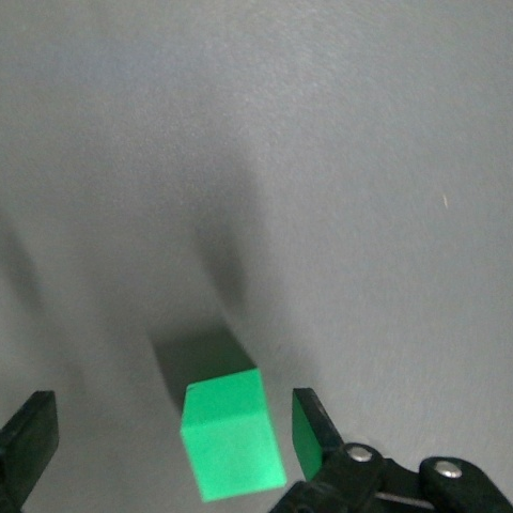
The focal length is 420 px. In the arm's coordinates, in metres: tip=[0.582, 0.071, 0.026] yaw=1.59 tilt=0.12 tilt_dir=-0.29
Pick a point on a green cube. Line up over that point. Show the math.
Green cube: pixel (228, 433)
Going straight down, the gripper lands at: (180, 393)
Gap right in the picture ≈ 0.020 m
Gap up in the picture ≈ -0.005 m
Picture right, in the arm's axes = (cos(yaw), sin(yaw)) = (cos(1.59), sin(1.59)) = (-0.019, 1.000)
Picture up, in the arm's axes = (-sin(yaw), cos(yaw)) = (-1.000, -0.019)
Move = gap right * picture right + gap up * picture up = 0.020 * (-0.019, 1.000) + (-0.005) * (-1.000, -0.019) = (0.005, 0.020) m
Target = tip + move = (0.582, 0.071) + (0.005, 0.020) = (0.587, 0.091) m
Length of the move = sqrt(0.005^2 + 0.020^2) = 0.021 m
Lined up before moving (within 0.02 m)? 0.021 >= 0.02, so no
